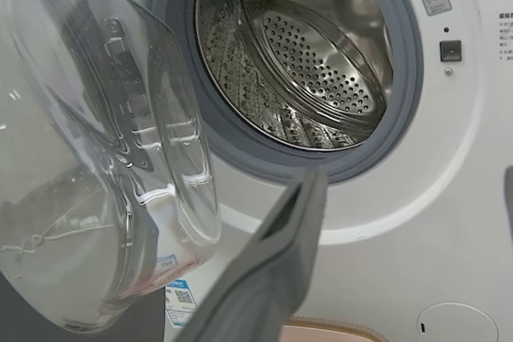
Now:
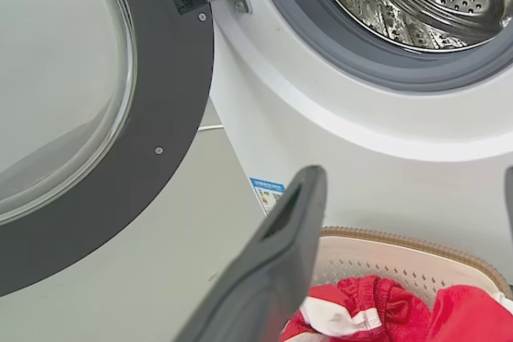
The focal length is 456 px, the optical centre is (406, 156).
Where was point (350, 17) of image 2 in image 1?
[247, 123]
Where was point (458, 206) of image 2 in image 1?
[349, 284]
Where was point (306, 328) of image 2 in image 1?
out of view
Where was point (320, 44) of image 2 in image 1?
[221, 149]
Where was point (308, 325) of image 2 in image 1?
out of view
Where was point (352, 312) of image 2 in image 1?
out of view
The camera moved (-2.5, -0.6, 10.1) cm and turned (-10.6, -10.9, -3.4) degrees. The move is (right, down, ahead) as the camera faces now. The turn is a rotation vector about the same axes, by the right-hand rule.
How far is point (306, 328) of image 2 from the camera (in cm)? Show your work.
Same point in image 1: out of view, so can't triangulate
Estimated depth ≈ 52.9 cm
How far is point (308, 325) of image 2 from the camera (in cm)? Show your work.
Same point in image 1: out of view, so can't triangulate
Estimated depth ≈ 53.6 cm
